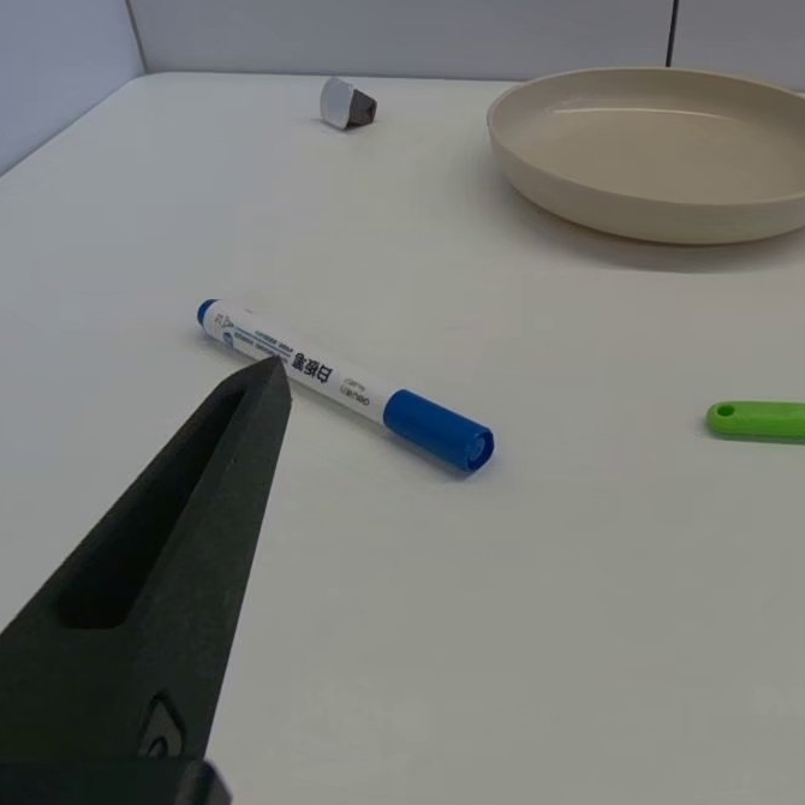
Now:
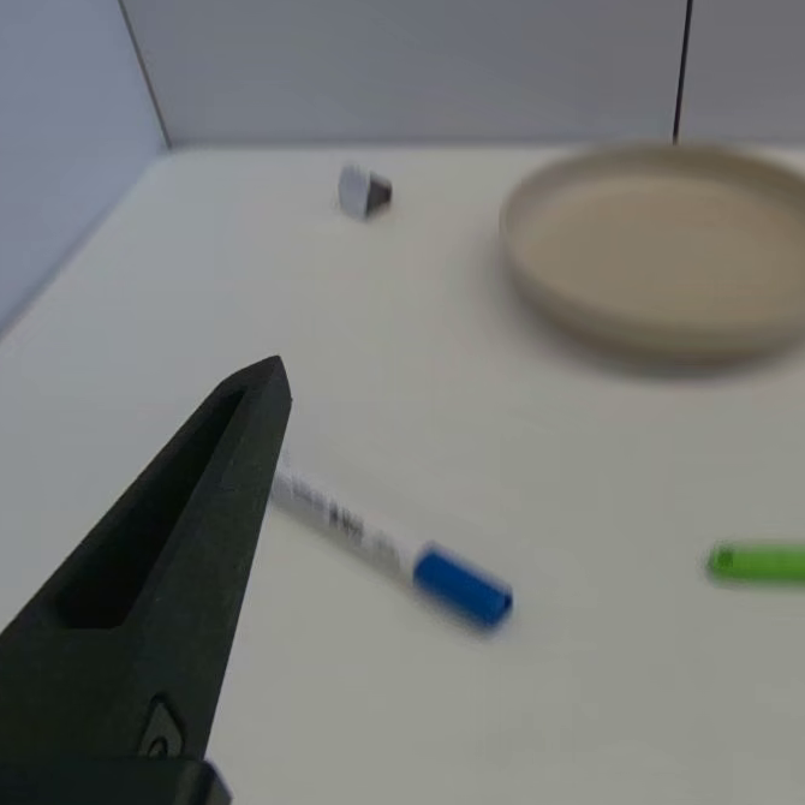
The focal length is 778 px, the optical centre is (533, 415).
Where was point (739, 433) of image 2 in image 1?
[735, 310]
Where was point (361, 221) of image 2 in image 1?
[342, 130]
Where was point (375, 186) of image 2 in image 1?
[358, 100]
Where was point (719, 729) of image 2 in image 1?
[717, 565]
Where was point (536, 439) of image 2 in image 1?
[521, 310]
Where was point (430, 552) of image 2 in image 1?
[402, 400]
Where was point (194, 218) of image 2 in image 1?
[169, 123]
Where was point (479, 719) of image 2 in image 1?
[453, 551]
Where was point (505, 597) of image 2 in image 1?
[485, 439]
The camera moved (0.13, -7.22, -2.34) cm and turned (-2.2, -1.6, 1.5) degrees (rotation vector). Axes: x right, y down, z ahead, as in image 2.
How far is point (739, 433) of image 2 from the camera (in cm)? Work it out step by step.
Match in image 1: (735, 310)
Lens distortion: small
Without the rotation = (735, 310) rotated by (2.2, 1.6, -1.5) degrees = (756, 273)
Shift in y = 273 − 433 = -160 px
Pixels from centre = 273 − 415 = -142 px
Depth = (focal length × move down − pixels from centre × move ahead) ÷ shift = (778 × (-7.22) − (-142) × (-2.34)) ÷ (-160) = (-5617.16 − 332.28) ÷ (-160) = -5949.44 ÷ (-160) = 37.2 cm
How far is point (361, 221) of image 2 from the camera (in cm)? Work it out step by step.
Match in image 1: (342, 130)
Lens distortion: small
Without the rotation = (342, 130) rotated by (2.2, 1.6, -1.5) degrees = (354, 103)
Shift in y = 103 − 221 = -118 px
Pixels from centre = 103 − 415 = -312 px
Depth = (focal length × move down − pixels from centre × move ahead) ÷ shift = (778 × (-7.22) − (-312) × (-2.34)) ÷ (-118) = (-5617.16 − 730.08) ÷ (-118) = -6347.24 ÷ (-118) = 53.8 cm
